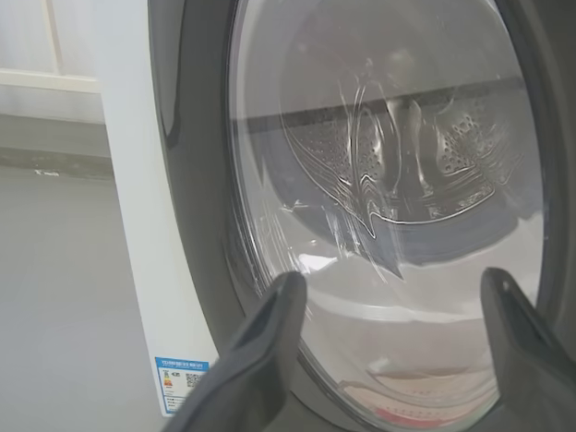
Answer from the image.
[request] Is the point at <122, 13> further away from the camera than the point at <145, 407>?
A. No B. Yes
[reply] A. No
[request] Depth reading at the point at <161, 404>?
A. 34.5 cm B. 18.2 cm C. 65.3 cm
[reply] C. 65.3 cm
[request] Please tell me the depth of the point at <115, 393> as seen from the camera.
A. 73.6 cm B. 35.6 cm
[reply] A. 73.6 cm
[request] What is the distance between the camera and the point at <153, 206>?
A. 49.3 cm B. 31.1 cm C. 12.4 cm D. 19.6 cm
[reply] A. 49.3 cm
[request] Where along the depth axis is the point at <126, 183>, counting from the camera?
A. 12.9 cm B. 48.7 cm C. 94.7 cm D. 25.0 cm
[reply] B. 48.7 cm
